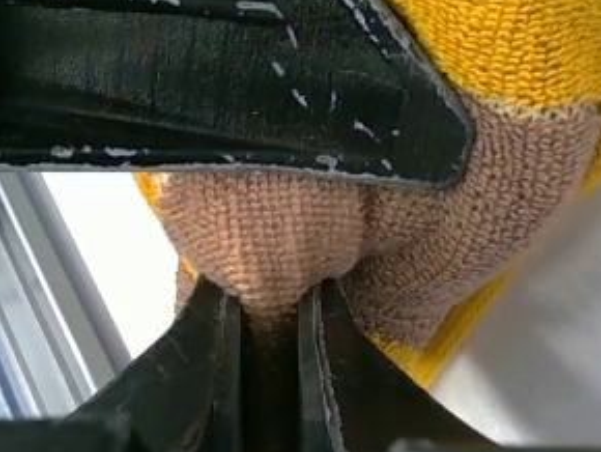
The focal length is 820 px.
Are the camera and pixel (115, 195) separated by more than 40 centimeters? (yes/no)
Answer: no
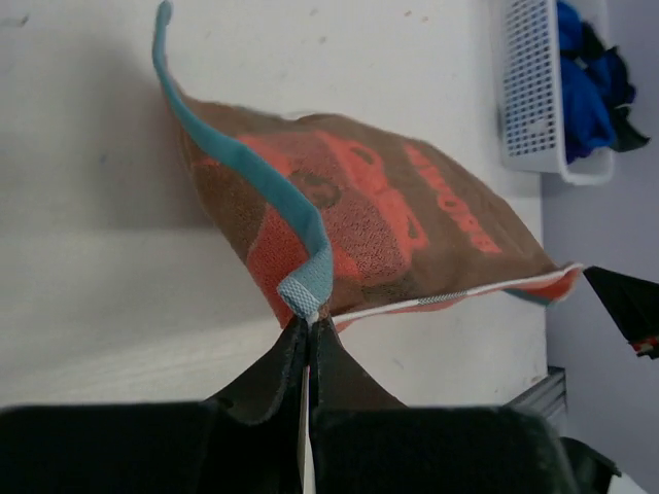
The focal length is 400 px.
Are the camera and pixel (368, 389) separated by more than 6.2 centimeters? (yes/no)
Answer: yes
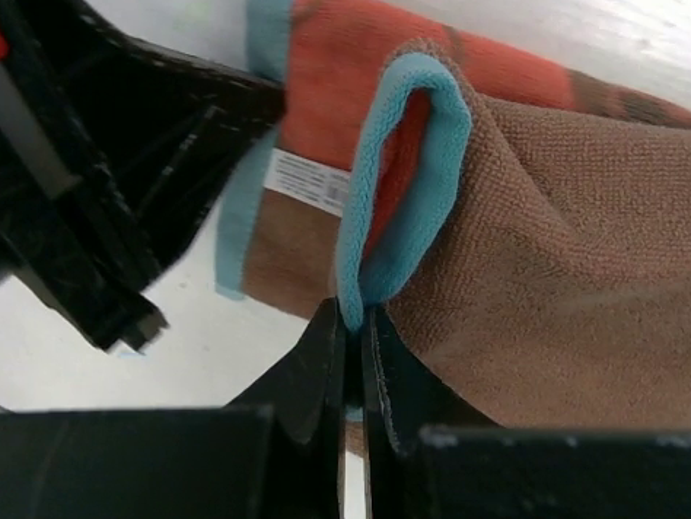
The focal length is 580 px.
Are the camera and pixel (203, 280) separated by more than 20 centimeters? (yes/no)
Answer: yes
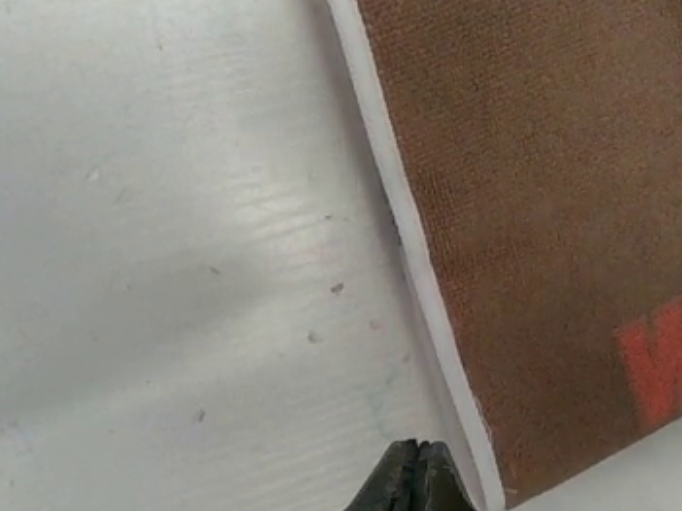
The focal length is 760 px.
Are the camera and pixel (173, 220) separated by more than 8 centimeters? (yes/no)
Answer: yes
